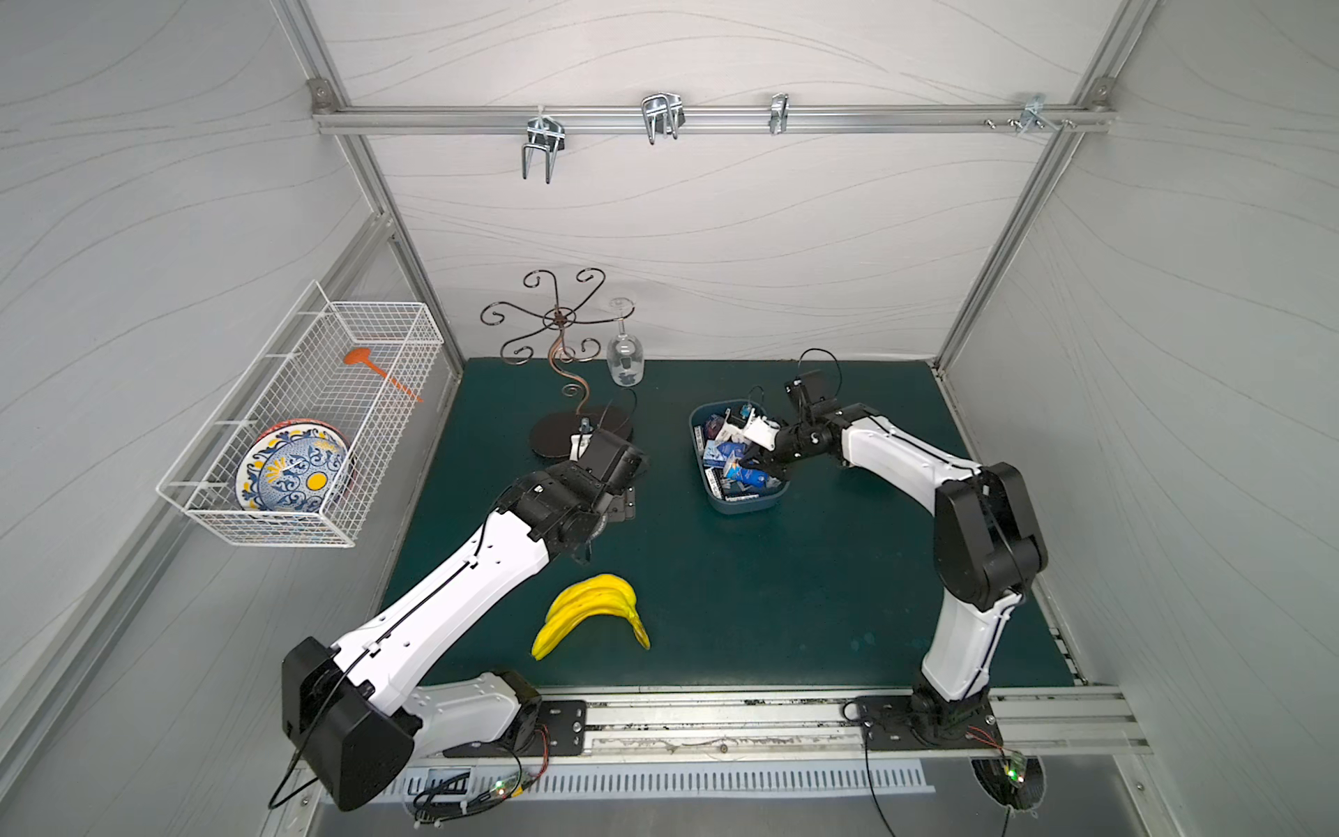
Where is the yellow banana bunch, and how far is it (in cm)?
(603, 594), 82.2 cm
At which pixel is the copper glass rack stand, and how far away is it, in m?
(563, 319), 0.867 m
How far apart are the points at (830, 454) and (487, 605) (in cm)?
47.3
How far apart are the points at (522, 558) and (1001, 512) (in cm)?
50.0
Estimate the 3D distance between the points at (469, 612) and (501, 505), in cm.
10.5
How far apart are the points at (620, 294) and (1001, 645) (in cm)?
72.8
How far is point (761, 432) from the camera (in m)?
0.843
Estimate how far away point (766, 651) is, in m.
0.823
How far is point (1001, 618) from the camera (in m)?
0.555
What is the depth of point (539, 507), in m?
0.514
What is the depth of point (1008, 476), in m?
0.530
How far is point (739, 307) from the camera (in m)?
1.175
